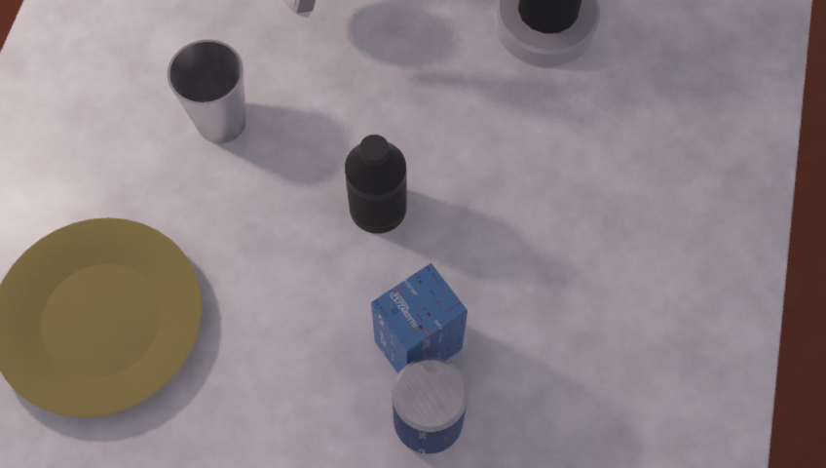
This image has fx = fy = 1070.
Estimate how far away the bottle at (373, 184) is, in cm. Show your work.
Actual span: about 6.2 cm
Opposite edges: (347, 185), (406, 183)
Apparent span = sqrt((406 - 347)^2 + (185 - 183)^2) = 59 px
Distance = focal length * actual span / apparent span = 1070 * 6.2 / 59 = 112.4 cm
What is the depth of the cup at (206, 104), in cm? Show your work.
Actual span: about 12.0 cm
Opposite edges: (203, 40), (209, 140)
Apparent span = sqrt((209 - 203)^2 + (140 - 40)^2) = 100 px
Distance = focal length * actual span / apparent span = 1070 * 12.0 / 100 = 128.4 cm
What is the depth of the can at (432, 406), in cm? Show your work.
Actual span: about 7.0 cm
Opposite edges: (393, 406), (466, 406)
Apparent span = 466 - 393 = 73 px
Distance = focal length * actual span / apparent span = 1070 * 7.0 / 73 = 102.6 cm
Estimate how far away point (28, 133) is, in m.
1.276
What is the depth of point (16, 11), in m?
2.067
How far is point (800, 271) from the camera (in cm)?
185.7
